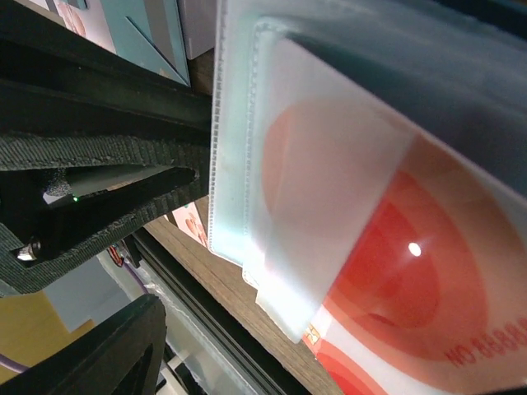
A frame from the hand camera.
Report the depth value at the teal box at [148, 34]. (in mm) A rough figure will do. approximately 116 mm
